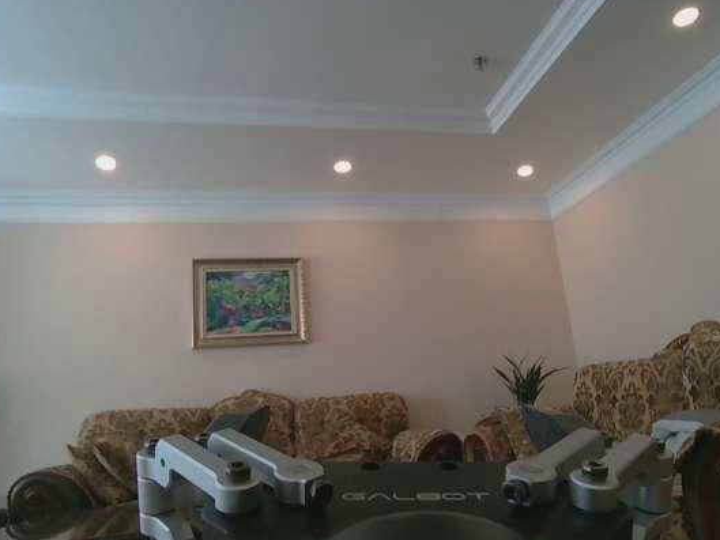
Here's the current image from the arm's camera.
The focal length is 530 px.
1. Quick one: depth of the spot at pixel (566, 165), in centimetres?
Around 401.9 centimetres.
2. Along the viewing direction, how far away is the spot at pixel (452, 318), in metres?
Maybe 4.078 metres.
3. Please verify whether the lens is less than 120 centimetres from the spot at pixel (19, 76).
Nope
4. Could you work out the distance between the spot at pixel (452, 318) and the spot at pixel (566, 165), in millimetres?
1451 millimetres or so.
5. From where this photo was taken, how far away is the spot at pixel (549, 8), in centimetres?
Depth: 258.7 centimetres.
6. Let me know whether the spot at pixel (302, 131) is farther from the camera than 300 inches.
Nope
